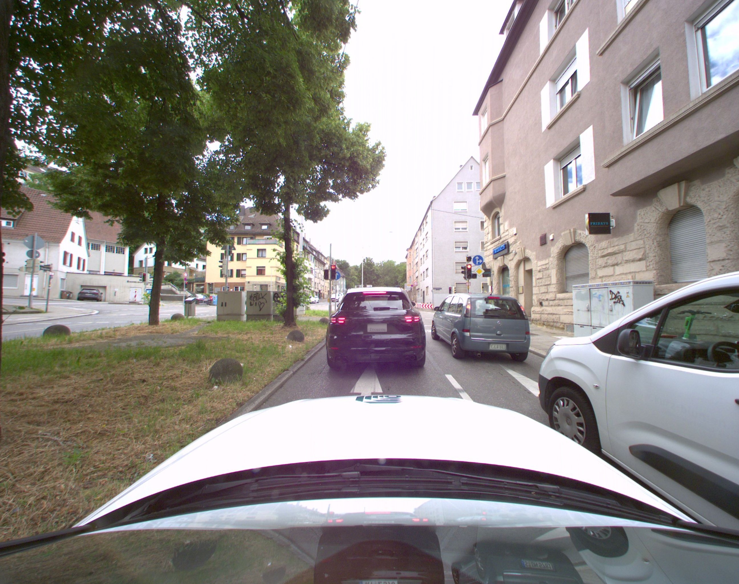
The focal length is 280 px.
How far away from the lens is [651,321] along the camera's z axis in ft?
6.65

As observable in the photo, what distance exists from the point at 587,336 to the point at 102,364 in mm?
6731

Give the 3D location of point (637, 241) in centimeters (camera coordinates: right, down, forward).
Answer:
(692, -126, 727)

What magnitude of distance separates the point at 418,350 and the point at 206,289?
55.2 m

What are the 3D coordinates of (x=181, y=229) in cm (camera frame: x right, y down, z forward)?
(-684, -215, 980)

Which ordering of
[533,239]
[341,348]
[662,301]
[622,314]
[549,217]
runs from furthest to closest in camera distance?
[533,239] > [549,217] > [341,348] > [622,314] > [662,301]

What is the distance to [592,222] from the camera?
805cm

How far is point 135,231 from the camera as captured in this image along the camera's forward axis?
880 cm

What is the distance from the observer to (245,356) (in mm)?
5861

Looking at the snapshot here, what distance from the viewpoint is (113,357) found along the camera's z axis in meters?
4.89

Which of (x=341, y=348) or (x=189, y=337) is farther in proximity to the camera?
(x=189, y=337)

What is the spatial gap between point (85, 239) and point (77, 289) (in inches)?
338

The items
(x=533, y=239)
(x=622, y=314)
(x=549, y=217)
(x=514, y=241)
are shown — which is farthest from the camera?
(x=514, y=241)

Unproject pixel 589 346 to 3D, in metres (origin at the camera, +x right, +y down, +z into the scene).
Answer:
(1.97, 0.51, 2.53)

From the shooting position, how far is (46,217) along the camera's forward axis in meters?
32.3

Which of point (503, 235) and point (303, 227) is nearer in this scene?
point (303, 227)

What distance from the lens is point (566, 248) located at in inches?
409

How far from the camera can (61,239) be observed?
3145cm

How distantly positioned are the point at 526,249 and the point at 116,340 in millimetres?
15355

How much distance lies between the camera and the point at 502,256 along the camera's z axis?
1523 cm

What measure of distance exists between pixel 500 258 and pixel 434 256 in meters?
21.1

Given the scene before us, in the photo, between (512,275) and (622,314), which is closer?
(622,314)

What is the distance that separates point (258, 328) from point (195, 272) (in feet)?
226
